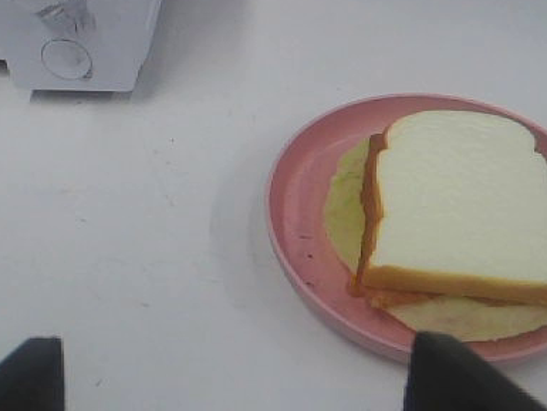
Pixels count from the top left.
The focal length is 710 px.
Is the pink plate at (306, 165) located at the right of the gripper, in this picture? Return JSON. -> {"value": true}
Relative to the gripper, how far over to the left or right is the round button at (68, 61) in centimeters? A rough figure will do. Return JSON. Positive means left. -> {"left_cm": 11}
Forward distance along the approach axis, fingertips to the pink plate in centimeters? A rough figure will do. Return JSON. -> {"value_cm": 35}
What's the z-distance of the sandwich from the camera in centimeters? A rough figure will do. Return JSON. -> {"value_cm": 40}
